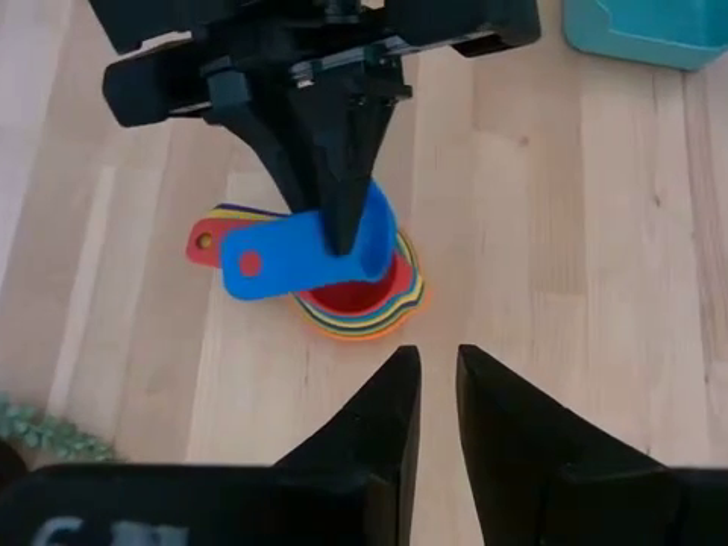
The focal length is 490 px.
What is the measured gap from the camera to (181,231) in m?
0.37

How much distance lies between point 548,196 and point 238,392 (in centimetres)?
27.9

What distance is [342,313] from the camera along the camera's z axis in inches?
11.91

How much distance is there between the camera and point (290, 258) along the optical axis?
0.24 m

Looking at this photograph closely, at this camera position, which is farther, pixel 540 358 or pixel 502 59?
pixel 502 59

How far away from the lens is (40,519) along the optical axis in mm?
37

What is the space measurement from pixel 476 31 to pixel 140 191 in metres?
0.30

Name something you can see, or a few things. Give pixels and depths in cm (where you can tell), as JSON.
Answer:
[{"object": "basket", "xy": [658, 28]}, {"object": "red cup", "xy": [343, 298], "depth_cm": 30.1}]

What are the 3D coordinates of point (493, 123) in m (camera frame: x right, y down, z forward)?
(0.107, -0.124, 0.402)

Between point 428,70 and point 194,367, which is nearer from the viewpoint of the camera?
point 194,367

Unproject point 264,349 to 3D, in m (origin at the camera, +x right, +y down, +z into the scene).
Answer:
(-0.070, 0.054, 0.350)

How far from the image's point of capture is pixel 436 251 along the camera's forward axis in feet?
1.23

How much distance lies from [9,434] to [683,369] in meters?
0.47

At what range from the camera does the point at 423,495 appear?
0.33 meters

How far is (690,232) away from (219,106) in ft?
1.24

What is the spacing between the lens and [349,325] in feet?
1.01

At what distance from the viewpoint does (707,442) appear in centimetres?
34.9

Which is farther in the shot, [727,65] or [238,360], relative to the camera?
[727,65]
